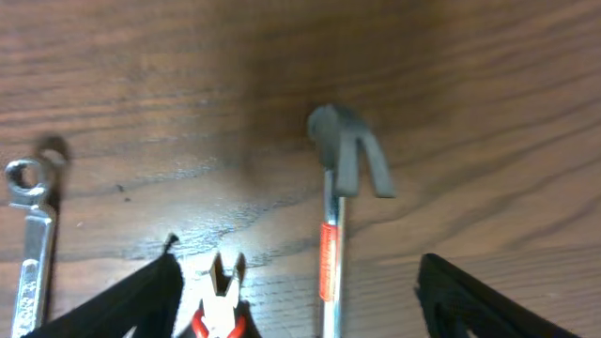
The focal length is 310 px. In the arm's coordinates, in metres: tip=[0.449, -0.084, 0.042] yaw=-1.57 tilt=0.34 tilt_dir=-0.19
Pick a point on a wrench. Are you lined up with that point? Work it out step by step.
Wrench: pixel (30, 196)
Spot straight below the gripper: (290, 229)
Offset right in the image: about -0.117 m
Offset up in the image: about 0.017 m
Image right, in the arm's axes = (cos(yaw), sin(yaw)) = (cos(-1.57), sin(-1.57)) = (0.001, -1.000)
Image up, in the arm's axes = (-sin(yaw), cos(yaw)) = (1.000, 0.001)
Move = offset right * image right + offset up * image up = -0.117 * (0.001, -1.000) + 0.017 * (1.000, 0.001) = (0.017, 0.117) m
Target = tip + move = (0.449, -0.084) + (0.017, 0.117) = (0.466, 0.033) m
Length of the move = sqrt(0.017^2 + 0.117^2) = 0.118 m
Lined up (within 0.02 m)? 0.118 >= 0.02, so no
